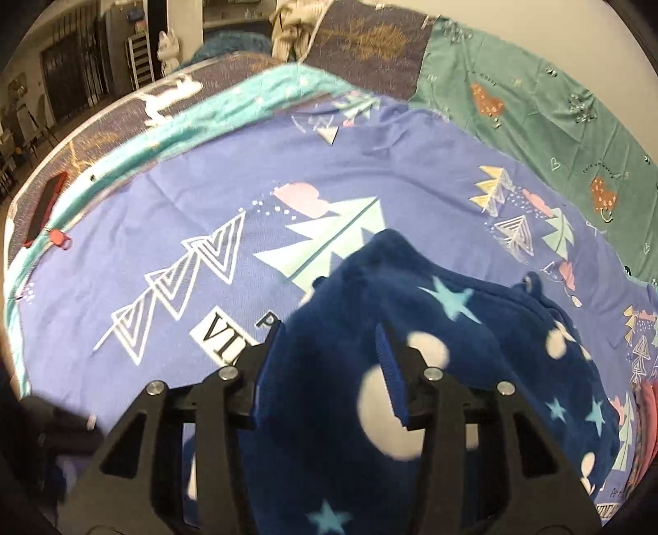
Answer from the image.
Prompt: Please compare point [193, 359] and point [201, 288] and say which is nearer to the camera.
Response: Point [193, 359].

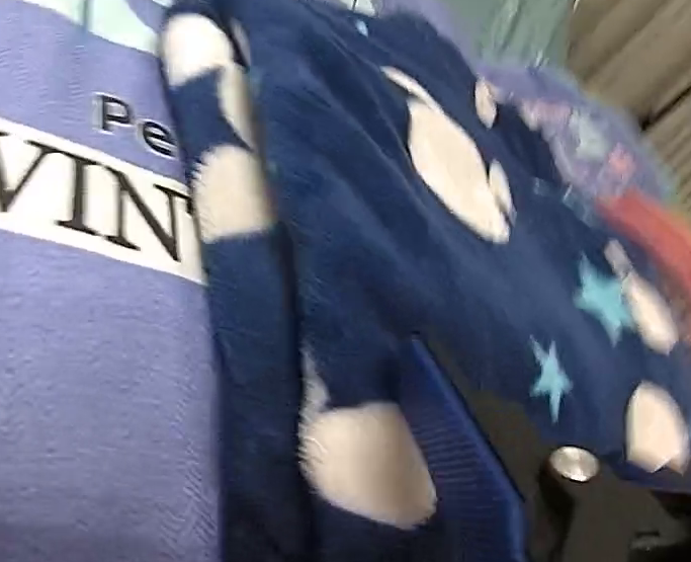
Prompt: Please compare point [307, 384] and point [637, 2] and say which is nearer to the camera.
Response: Point [307, 384].

